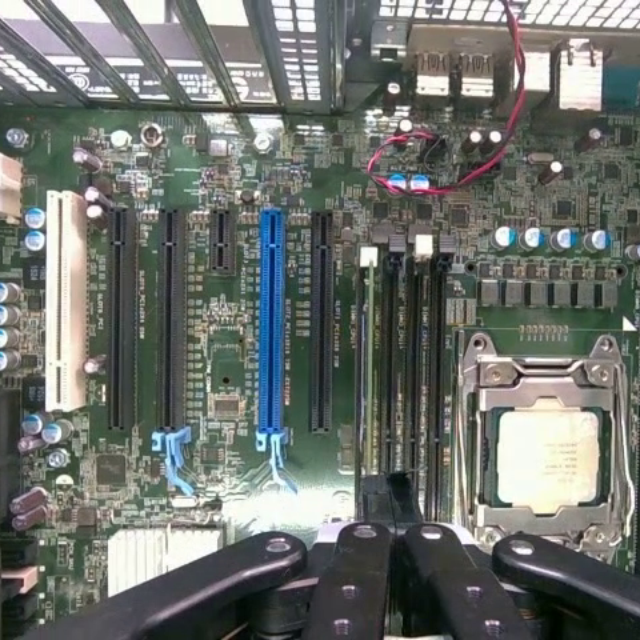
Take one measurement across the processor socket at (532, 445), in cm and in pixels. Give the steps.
Real size ~ 7.6 cm
Endpoints: (456, 444), (627, 448)
Size in pixels = sqrt((627 - 456)**2 + (448 - 444)**2) = 171 px
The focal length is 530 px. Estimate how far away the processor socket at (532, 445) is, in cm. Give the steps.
Depth = focal length * real size / size in pixels = 530 * 7.6 / 171 = 23.6 cm
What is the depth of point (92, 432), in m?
0.218
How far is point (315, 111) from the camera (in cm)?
21.8
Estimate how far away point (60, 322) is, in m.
0.204
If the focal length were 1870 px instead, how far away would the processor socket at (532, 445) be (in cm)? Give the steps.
Depth = focal length * real size / size in pixels = 1870 * 7.6 / 171 = 83.1 cm
